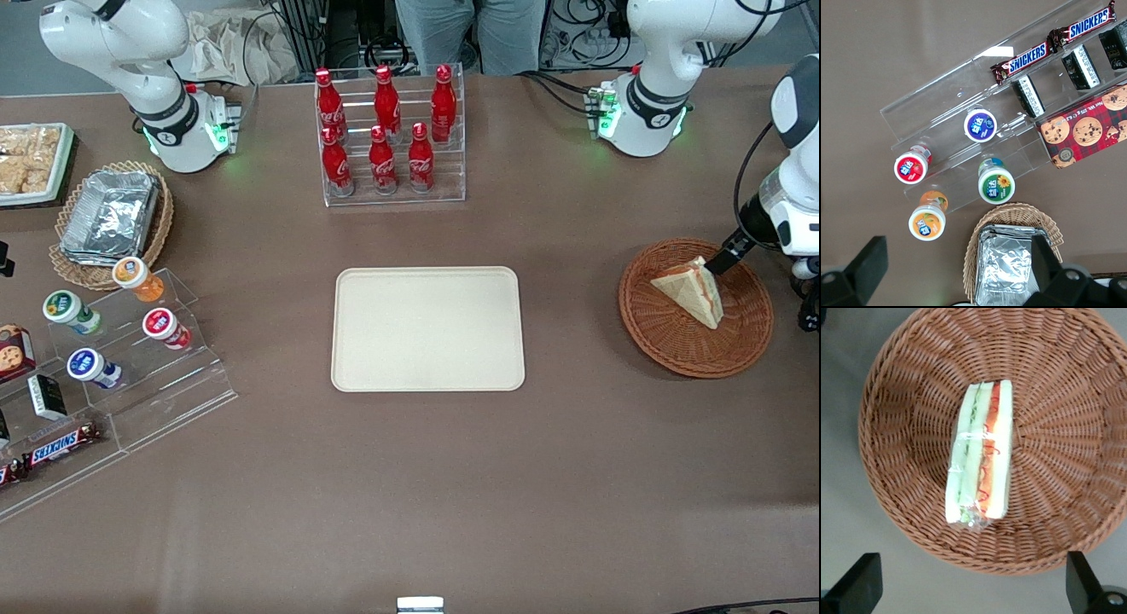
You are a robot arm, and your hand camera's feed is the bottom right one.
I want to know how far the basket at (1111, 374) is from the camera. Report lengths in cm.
Roughly 29.4 centimeters from the viewpoint.
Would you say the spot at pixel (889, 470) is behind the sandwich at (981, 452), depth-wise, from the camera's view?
yes
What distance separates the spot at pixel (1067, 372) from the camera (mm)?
About 322 millimeters from the camera.
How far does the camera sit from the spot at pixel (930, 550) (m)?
Approximately 0.351 meters.
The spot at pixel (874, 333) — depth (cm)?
The depth is 36.3 centimeters.
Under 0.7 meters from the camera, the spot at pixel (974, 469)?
yes
